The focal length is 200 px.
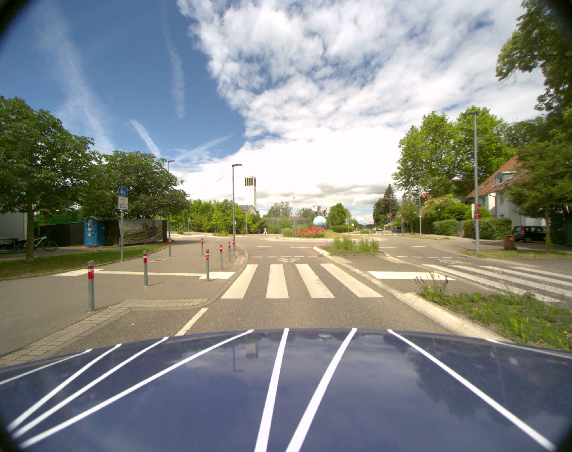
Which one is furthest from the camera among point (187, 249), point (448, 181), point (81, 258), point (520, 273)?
point (448, 181)

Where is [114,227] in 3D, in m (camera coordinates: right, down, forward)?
(-12.41, -0.02, 14.43)

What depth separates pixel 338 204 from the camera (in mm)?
61000

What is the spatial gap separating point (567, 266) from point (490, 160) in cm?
3690

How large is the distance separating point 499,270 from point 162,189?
21.1 m

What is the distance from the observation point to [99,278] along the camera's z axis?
6.49 m

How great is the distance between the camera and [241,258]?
33.9 ft

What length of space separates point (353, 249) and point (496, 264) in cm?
595

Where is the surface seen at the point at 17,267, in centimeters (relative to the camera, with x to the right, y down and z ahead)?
(-1113, 160, 828)

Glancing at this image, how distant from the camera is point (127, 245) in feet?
48.9

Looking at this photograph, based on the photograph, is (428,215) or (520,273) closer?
(520,273)

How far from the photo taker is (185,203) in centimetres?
1652

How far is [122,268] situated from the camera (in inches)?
316

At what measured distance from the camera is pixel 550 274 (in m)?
6.77

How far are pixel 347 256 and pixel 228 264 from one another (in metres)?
5.83

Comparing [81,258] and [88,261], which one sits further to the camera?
[81,258]

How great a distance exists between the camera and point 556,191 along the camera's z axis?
9.48 m

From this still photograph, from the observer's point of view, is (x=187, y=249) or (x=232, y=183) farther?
(x=187, y=249)

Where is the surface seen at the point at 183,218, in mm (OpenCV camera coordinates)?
(-26243, -2502, 50871)

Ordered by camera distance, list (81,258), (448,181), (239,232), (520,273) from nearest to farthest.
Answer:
(520,273) → (81,258) → (448,181) → (239,232)

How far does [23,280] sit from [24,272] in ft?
3.97

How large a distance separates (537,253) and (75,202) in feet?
76.1

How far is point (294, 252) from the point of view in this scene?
1277 cm
